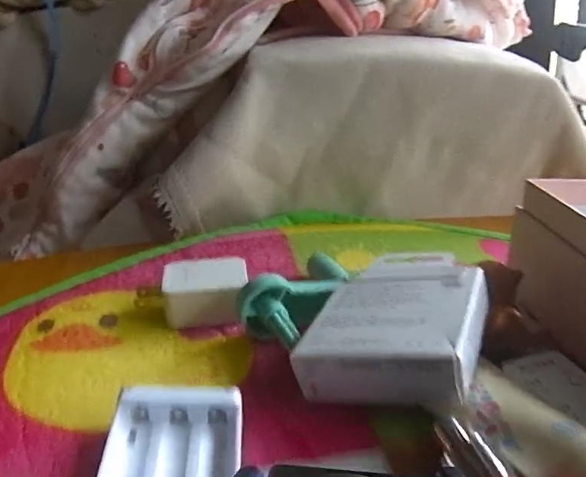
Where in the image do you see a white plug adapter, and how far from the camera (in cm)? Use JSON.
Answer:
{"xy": [204, 289], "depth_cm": 27.3}

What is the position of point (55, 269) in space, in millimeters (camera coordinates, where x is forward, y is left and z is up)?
(358, 159, -16)

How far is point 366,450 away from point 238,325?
4.11 inches

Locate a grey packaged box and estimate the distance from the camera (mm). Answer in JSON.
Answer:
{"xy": [397, 327], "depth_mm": 214}

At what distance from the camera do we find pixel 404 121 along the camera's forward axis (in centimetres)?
41.0

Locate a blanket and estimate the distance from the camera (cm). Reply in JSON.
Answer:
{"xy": [261, 26], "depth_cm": 41.7}

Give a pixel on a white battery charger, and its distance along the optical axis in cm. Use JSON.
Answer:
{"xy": [173, 450], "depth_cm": 18.6}

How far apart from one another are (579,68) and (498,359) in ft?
8.43

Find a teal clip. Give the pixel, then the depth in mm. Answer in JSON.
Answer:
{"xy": [280, 304], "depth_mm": 263}

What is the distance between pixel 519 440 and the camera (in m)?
0.18

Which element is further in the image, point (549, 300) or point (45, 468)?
point (549, 300)

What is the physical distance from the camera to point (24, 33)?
87.0 centimetres

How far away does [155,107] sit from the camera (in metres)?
0.42

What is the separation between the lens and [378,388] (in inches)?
8.12

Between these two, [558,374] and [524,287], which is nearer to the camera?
[558,374]

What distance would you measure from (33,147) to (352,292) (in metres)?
0.52

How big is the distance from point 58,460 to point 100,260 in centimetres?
19.8

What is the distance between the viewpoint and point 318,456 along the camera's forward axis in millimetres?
197

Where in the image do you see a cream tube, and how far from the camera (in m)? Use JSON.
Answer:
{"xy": [557, 450], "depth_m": 0.164}

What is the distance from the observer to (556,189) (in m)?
0.30

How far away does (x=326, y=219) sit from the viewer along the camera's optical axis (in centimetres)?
42.1

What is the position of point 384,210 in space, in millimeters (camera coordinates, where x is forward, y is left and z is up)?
(435, -70, 22)

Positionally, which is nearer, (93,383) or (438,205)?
(93,383)
